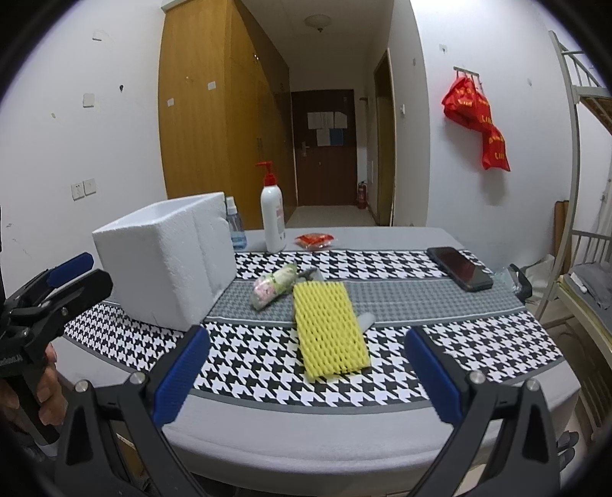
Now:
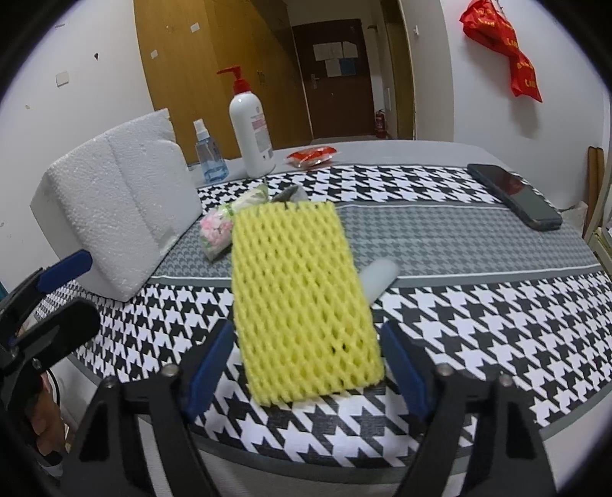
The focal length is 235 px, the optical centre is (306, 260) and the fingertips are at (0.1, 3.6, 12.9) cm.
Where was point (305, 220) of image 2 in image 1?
[331, 290]
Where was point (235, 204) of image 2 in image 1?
[276, 275]
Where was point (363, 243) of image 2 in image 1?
[354, 304]
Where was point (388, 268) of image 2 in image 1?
[370, 318]
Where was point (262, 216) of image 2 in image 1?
[310, 288]
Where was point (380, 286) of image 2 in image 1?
[365, 326]
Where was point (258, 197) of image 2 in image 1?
[290, 273]
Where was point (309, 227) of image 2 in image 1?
[333, 294]
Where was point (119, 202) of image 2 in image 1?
[196, 259]
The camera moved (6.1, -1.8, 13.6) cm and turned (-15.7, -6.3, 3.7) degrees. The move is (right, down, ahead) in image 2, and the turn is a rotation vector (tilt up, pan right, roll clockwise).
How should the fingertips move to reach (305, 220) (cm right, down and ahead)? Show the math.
Same point in image 1: (331, 290)
Lens distortion: small
Without the rotation = (331, 290) rotated by (15.7, 6.3, -3.7) degrees = (358, 223)
Parallax in x = 358 - 305 = 53 px
Pixels from centre = 358 - 306 = 52 px
Depth = (focal length * move right - pixels from centre * move ahead) / parallax = (235 * 6.1 - 52 * 13.6) / 53 = (1433.5 - 707.2) / 53 = 726.3 / 53 = 13.7 cm
Right of the camera = (x - centre x) * depth / focal length = (305 - 306) * 13.7 / 235 = -0.1 cm
Down from the camera = (y - centre y) * depth / focal length = (220 - 260) * 13.7 / 235 = -2.3 cm
From the fingertips = (right, down, depth) - fingertips = (-0.1, -2.3, 13.7) - (0.1, 3.6, 12.9) = (-0.2, -5.9, 0.8) cm
If I closed now, would that point be between the fingertips? no
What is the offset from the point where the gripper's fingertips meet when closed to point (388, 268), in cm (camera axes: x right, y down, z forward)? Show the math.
Same point in image 1: (370, 318)
Lens distortion: too large to triangulate
Estimated depth: about 15.8 cm
Right of the camera: about 5.8 cm
Down from the camera: about 0.6 cm
From the fingertips = (right, down, depth) - fingertips = (5.8, 0.6, 15.8) - (0.1, 3.6, 12.9) = (5.7, -3.0, 2.9) cm
If I closed now, would that point be between the fingertips? no
